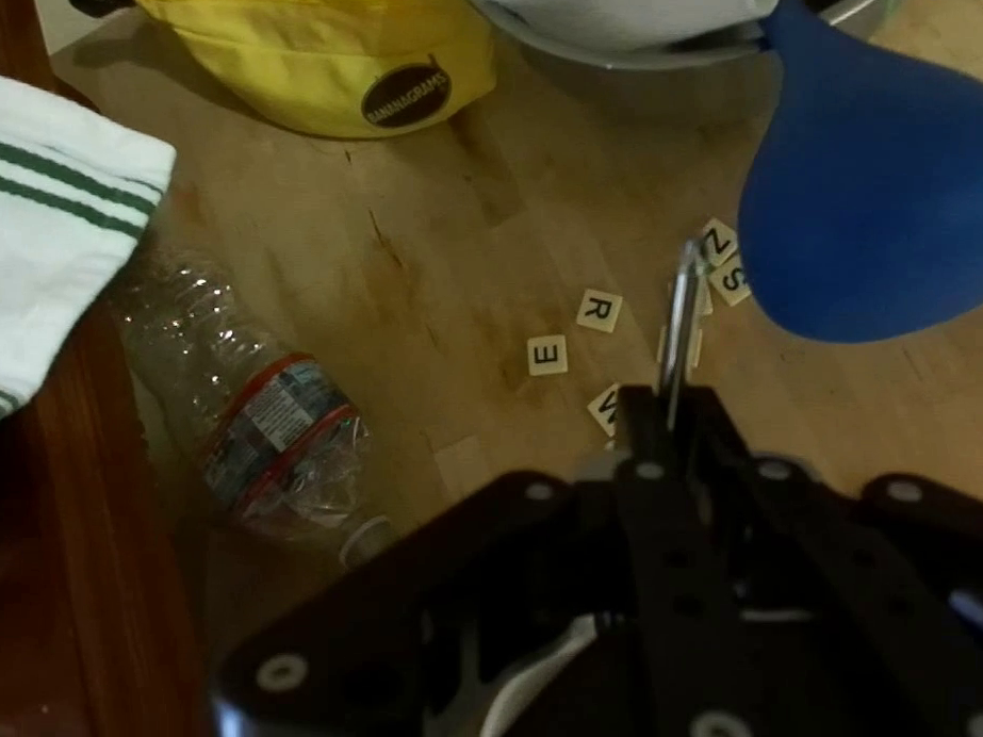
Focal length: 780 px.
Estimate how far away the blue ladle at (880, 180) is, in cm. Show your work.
Actual span ≈ 7.9 cm
Endpoints: (808, 337), (934, 65)
Span in pixels = sqrt((934 - 808)^2 + (337 - 65)^2) = 300 px
Distance = focal length * actual span / span in pixels = 780 * 7.9 / 300 = 20.5 cm
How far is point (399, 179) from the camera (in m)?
0.424
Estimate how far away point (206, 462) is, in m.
0.367
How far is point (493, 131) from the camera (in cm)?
41.6
